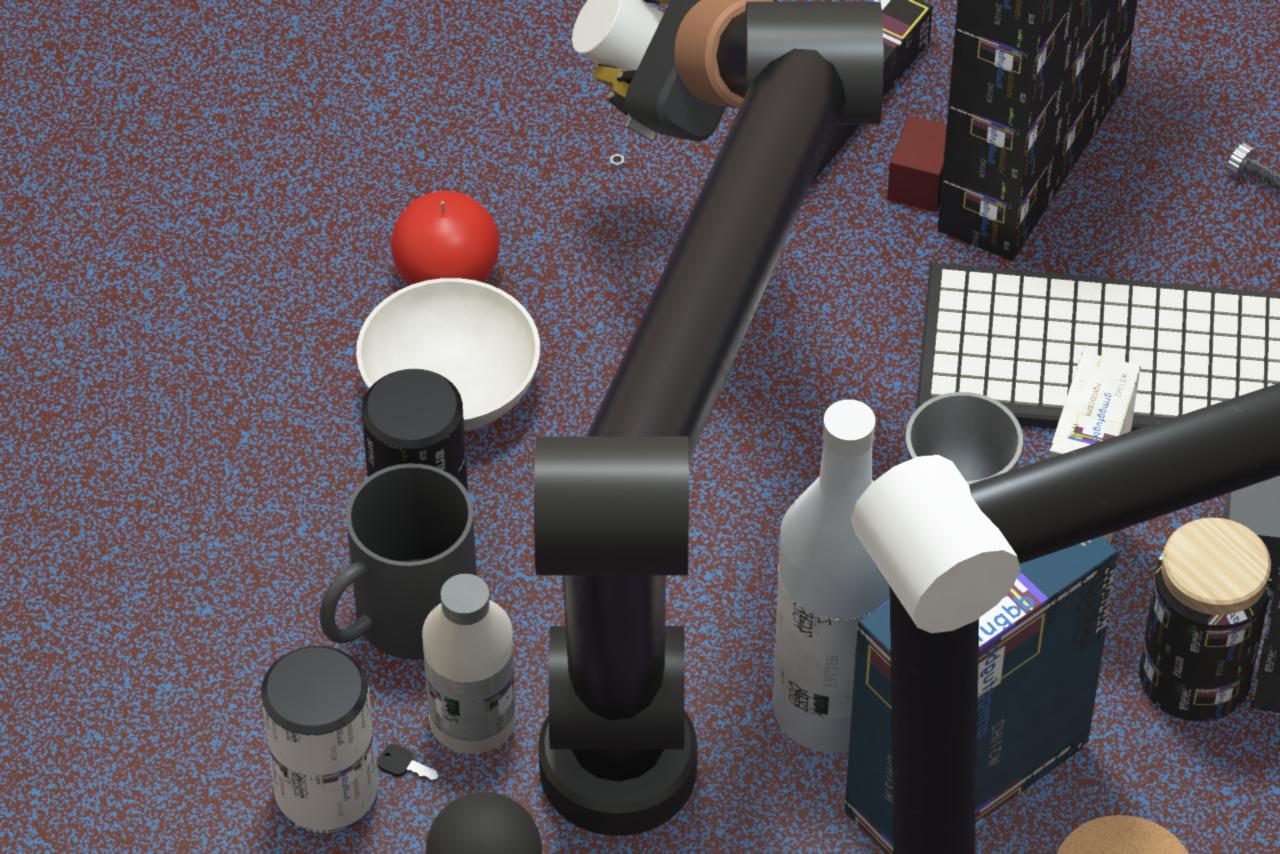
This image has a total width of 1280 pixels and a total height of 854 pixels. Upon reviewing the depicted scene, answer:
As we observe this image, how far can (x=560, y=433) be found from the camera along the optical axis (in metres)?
2.72

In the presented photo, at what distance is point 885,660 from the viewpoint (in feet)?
7.76

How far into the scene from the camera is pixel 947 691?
6.253ft

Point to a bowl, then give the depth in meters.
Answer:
(455, 343), 2.763 meters

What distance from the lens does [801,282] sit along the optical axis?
2.80 m

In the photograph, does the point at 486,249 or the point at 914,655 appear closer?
the point at 914,655

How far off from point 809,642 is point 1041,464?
0.63m

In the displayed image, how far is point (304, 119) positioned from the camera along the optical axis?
289.9 centimetres

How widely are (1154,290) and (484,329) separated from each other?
1.533 feet

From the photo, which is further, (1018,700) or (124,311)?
(124,311)

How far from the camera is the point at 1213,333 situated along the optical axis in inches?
108.51

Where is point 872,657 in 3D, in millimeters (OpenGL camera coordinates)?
(139, -137, -2377)

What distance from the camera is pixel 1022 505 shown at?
6.034 feet

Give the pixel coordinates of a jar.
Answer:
(1205, 619)

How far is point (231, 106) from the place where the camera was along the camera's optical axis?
290.7cm

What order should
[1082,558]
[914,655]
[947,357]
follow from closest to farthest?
[914,655], [1082,558], [947,357]

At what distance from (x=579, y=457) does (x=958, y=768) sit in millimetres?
308

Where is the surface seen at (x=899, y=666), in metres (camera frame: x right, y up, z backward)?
(0.124, -0.114, -1.903)

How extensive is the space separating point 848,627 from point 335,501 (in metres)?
0.41
